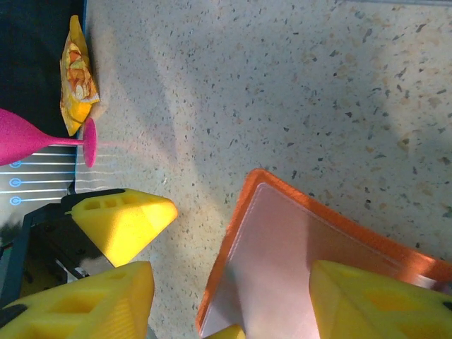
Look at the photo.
left or right for the holder at (x=282, y=247)
Reply in plain English.

Right, I think.

In the direction the fingers point, how far is the holder at (x=282, y=247) ahead of the jaws? Reply in plain English.

I'd say 2.1cm.

